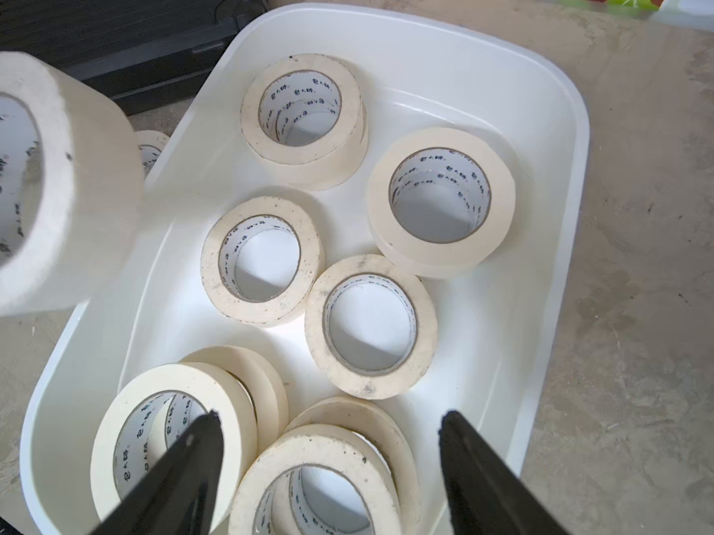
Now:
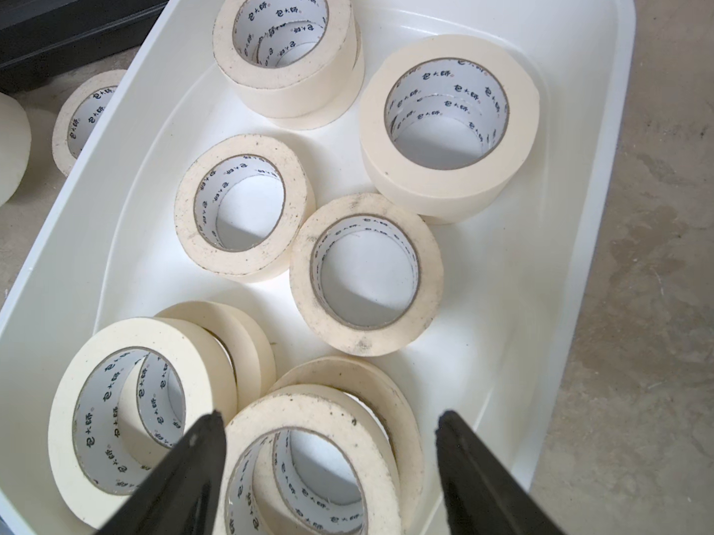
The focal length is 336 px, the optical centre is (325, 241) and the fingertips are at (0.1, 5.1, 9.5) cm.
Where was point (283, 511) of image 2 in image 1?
out of view
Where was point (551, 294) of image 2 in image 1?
[526, 347]
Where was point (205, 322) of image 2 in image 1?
[229, 366]
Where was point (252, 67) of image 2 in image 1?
[275, 144]
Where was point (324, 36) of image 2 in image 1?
[337, 121]
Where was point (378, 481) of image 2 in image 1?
[385, 512]
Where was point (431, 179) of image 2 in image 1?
[428, 250]
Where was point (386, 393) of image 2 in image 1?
[389, 433]
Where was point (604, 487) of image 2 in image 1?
[572, 515]
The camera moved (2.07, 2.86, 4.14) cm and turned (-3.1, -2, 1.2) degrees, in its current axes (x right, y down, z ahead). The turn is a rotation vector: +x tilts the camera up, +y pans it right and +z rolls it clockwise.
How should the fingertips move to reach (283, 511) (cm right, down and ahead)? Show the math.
In image 1: out of view, so can't triangulate
Estimated depth ≈ 21.7 cm
Right of the camera ≈ -2.7 cm
Down from the camera ≈ 16.3 cm
Offset = (right, down, depth) - fingertips = (-2.7, 16.3, 21.7) - (0.1, 5.1, 9.5) = (-2.8, 11.2, 12.2) cm
Between the fingers? no
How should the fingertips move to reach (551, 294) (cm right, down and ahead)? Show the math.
In image 1: (526, 347)
Lens distortion: small, but non-square pixels can throw off triangulation
Estimated depth ≈ 18.4 cm
Right of the camera ≈ 12.4 cm
Down from the camera ≈ 2.7 cm
Offset = (right, down, depth) - fingertips = (12.4, 2.7, 18.4) - (0.1, 5.1, 9.5) = (12.3, -2.4, 8.9) cm
Between the fingers? no
